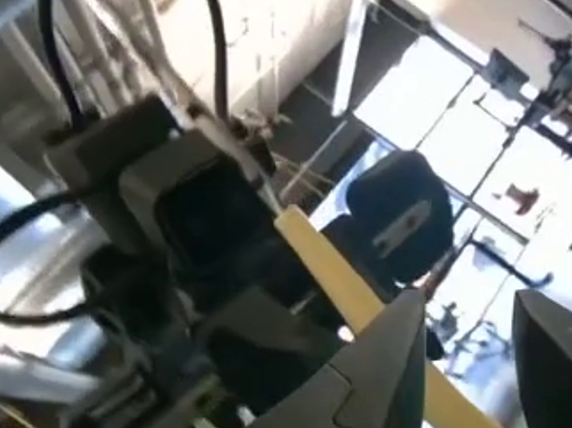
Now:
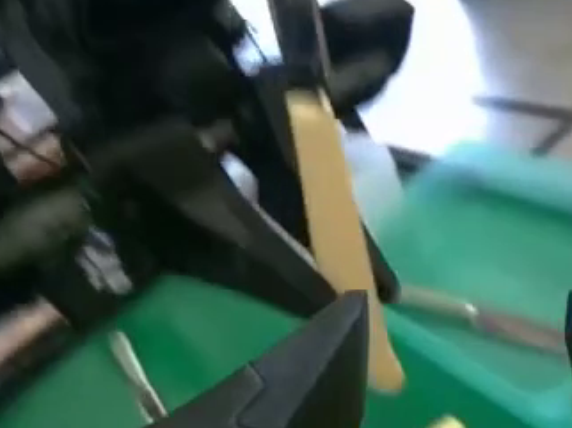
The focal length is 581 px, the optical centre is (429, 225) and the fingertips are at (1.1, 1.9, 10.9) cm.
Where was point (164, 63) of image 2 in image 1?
[238, 258]
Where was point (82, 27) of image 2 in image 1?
[188, 264]
